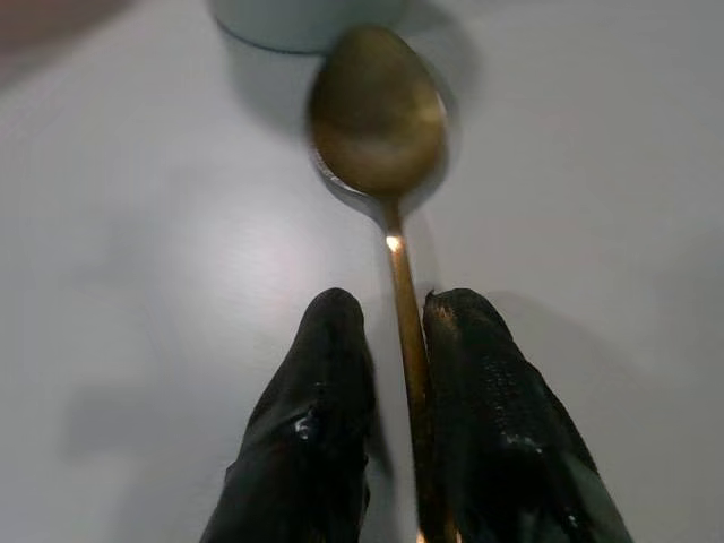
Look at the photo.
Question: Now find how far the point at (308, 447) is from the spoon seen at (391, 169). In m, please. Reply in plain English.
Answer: Measured point to point, the spoon seen at (391, 169) and the point at (308, 447) are 0.079 metres apart.

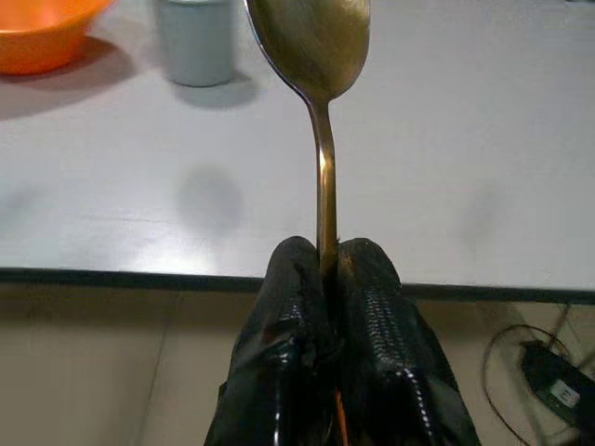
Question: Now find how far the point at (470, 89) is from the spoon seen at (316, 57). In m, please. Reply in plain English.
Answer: Measured point to point, the spoon seen at (316, 57) and the point at (470, 89) are 0.359 metres apart.

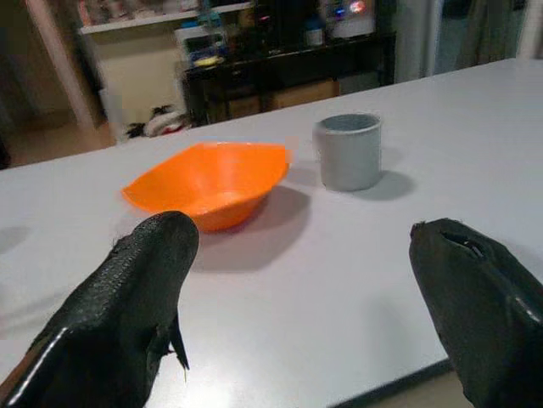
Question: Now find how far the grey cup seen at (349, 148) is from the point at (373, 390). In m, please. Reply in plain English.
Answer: Measured point to point, the point at (373, 390) and the grey cup seen at (349, 148) are 0.260 metres apart.

